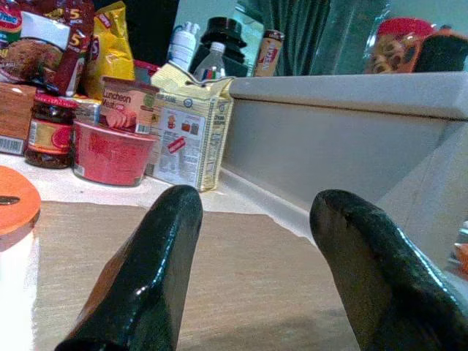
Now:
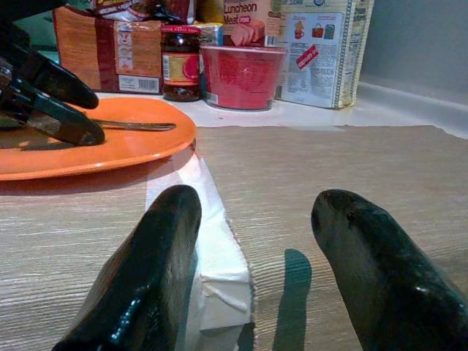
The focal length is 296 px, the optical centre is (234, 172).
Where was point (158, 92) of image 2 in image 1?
[20, 153]
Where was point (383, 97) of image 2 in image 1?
[239, 185]
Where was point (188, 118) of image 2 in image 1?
[36, 193]
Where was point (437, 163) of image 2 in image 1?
[254, 250]
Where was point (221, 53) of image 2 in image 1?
[92, 131]
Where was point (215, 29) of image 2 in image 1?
[94, 106]
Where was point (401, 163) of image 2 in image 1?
[226, 249]
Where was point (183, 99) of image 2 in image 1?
[47, 165]
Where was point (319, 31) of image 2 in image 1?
[187, 127]
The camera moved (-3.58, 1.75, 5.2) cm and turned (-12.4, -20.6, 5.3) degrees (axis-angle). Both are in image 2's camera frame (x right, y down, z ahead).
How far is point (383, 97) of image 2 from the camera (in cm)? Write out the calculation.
In image 1: (239, 185)
Lens distortion: small
Corrected for the turn = (239, 185) rotated by (12.4, 20.6, -5.3) degrees = (350, 112)
Shift in x = 350 − 383 = -33 px
Pixels from centre = 350 − 234 = 116 px
Depth = (focal length × move right − pixels from centre × move ahead) ÷ shift = (296 × (-3.58) − 116 × 5.2) ÷ (-33) = (-1059.68 − 603.2) ÷ (-33) = -1662.88 ÷ (-33) = 50.4 cm
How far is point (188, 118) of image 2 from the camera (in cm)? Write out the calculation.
In image 1: (36, 193)
Lens distortion: small
Corrected for the turn = (36, 193) rotated by (12.4, 20.6, -5.3) degrees = (164, 141)
Shift in x = 164 − 188 = -24 px
Pixels from centre = 164 − 234 = -70 px
Depth = (focal length × move right − pixels from centre × move ahead) ÷ shift = (296 × (-3.58) − (-70) × 5.2) ÷ (-24) = (-1059.68 − (-364)) ÷ (-24) = -695.68 ÷ (-24) = 29.0 cm
